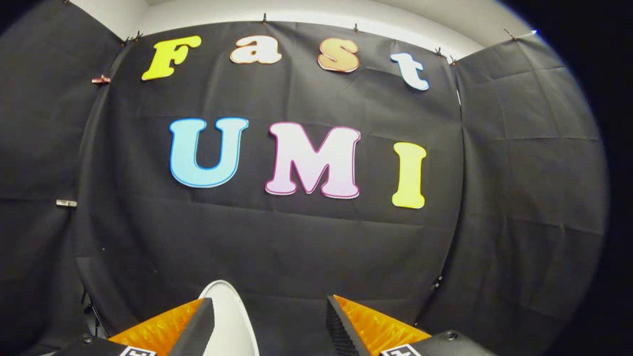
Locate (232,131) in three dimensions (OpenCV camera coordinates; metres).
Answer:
(-0.327, -0.219, 0.864)

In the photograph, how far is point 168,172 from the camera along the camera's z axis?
0.81 meters

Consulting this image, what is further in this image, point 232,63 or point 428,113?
point 428,113

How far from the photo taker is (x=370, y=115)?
94.2 cm

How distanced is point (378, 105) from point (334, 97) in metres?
0.20

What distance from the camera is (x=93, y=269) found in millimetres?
672

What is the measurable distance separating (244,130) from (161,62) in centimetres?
68.5

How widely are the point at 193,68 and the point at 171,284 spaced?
1177 mm

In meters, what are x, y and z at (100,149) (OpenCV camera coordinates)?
(-1.044, -0.205, 0.750)

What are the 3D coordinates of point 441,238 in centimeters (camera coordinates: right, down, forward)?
(61.6, 30.5, 95.2)

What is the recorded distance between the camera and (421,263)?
3.061ft

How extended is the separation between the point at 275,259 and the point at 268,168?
0.42 metres

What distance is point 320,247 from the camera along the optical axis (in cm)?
87.5

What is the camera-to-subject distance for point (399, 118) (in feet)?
3.15

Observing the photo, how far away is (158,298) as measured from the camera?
0.76m

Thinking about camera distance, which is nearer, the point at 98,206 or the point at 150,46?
the point at 98,206

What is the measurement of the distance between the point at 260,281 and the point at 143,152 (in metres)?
0.83

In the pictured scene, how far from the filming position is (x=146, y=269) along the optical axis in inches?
29.90

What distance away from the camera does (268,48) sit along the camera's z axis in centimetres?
91.5

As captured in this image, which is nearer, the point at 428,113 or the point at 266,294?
the point at 266,294

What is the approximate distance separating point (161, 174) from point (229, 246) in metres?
0.46
